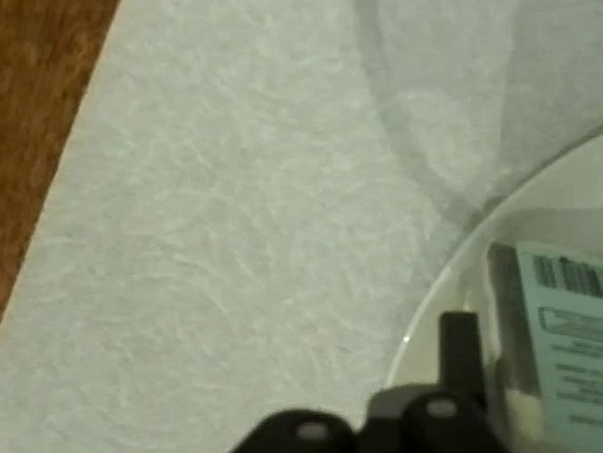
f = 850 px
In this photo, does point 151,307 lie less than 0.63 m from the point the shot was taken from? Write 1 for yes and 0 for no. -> 1
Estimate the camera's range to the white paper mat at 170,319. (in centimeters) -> 25.7 cm
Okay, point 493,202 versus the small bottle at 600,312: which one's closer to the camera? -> the small bottle at 600,312
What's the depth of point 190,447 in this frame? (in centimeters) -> 26.1 cm
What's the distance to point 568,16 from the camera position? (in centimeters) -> 23.5 cm
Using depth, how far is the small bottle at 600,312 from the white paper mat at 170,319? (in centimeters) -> 13.3 cm
